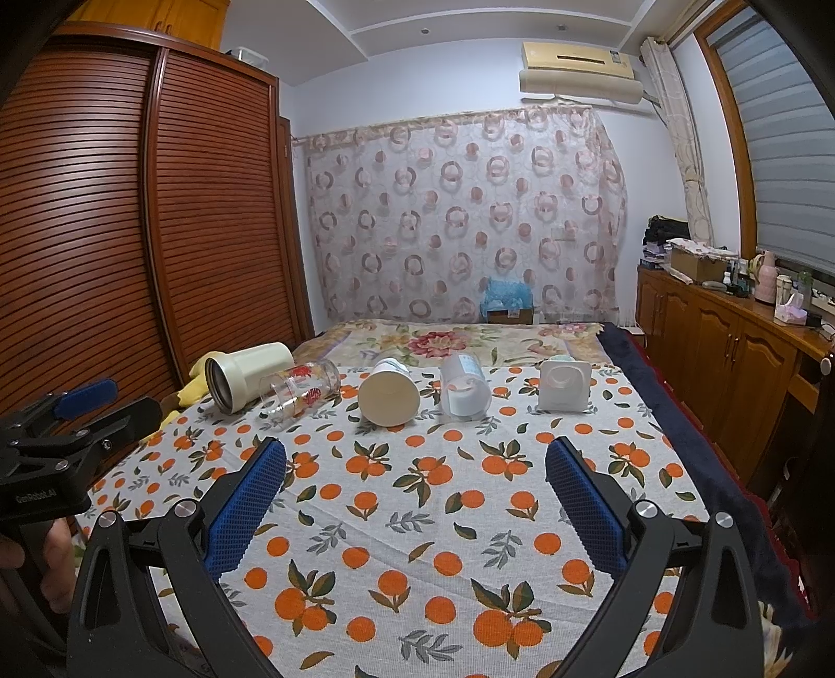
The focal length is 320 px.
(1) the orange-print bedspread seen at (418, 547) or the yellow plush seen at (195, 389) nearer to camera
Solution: orange-print bedspread
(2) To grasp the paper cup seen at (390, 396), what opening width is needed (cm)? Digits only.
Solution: 7.0
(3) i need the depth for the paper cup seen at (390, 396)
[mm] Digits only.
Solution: 366
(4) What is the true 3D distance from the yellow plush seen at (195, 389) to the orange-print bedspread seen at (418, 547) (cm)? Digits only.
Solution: 67.2
